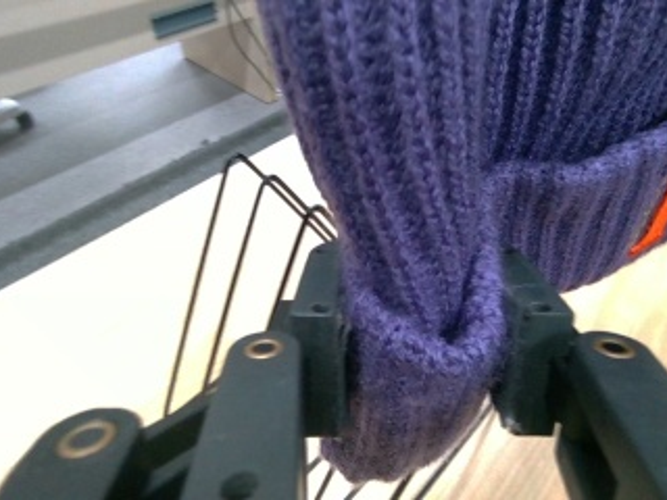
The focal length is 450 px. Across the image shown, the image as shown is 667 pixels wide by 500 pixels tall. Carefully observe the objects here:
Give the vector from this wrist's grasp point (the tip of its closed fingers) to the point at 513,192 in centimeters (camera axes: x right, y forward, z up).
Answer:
(2.5, -1.1, 2.1)

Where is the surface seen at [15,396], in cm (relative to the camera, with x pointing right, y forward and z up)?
(-22.6, 33.6, -10.5)

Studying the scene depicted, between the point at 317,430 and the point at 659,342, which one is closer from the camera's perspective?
the point at 317,430

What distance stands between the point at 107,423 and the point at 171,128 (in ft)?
5.58

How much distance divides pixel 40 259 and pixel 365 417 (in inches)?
54.29

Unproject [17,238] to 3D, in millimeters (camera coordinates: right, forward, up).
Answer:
(-845, 1264, 31)

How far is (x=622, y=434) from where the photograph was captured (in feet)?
0.17

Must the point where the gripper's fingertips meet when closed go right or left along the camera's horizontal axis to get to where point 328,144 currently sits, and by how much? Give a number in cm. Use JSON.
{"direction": "left", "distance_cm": 1.8}

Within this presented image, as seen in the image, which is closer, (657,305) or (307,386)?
(307,386)

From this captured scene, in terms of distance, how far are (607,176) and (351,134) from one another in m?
0.09

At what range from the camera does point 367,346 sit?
78 mm

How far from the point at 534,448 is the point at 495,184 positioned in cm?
26.9

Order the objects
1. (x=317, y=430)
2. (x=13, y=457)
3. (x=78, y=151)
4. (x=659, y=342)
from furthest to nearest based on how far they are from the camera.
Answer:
(x=78, y=151) > (x=659, y=342) > (x=13, y=457) > (x=317, y=430)

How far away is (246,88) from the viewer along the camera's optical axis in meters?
1.77

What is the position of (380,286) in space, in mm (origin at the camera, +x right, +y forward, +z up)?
(8, 78, -6)

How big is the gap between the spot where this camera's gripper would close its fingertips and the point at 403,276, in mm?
37

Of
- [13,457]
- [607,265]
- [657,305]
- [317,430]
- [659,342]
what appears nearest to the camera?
[317,430]

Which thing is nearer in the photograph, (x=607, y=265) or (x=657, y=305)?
(x=607, y=265)

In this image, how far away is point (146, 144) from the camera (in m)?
1.54

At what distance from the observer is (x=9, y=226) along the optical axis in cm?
129.7

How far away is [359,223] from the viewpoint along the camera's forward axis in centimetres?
7.3

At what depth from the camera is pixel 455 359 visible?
74 millimetres

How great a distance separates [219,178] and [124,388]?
0.24 meters

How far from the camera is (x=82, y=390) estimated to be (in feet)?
1.11

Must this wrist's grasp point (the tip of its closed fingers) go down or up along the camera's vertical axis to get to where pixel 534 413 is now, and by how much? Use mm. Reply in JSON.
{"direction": "down", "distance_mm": 22}

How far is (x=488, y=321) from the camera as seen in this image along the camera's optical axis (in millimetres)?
77
